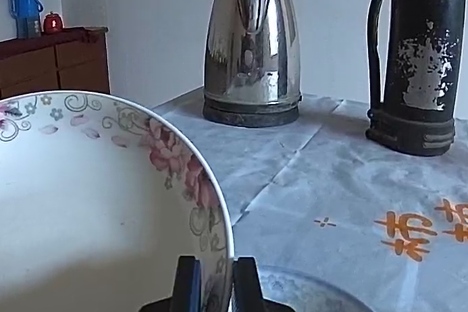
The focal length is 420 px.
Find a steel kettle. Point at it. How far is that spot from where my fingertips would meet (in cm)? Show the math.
Where the fingertips would meet: pixel (212, 275), depth ≈ 12.9 cm
Steel kettle: pixel (252, 44), depth ≈ 60.2 cm
Ahead = object depth - fingertip depth = 60.2 - 12.9 = 47.3 cm
Right of the fingertips ≈ 6.3 cm
Down from the fingertips ≈ -21.0 cm
Straight-line distance = √(ahead² + right² + down²) = √(47.3² + 6.3² + (-21.0)²) = 52.1 cm
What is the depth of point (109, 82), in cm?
261.0
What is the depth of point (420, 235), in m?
0.350
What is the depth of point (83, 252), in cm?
15.5
